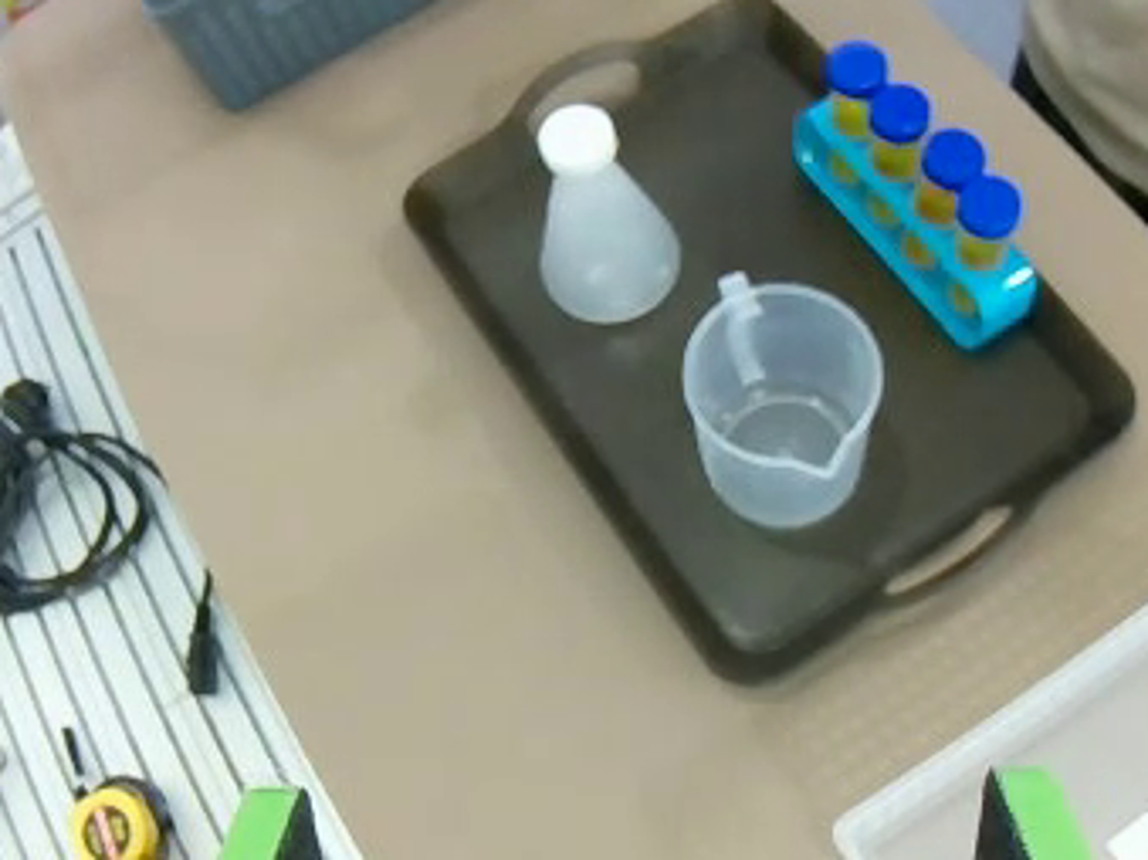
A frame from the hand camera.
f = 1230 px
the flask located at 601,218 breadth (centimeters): 6.2
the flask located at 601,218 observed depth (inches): 25.8
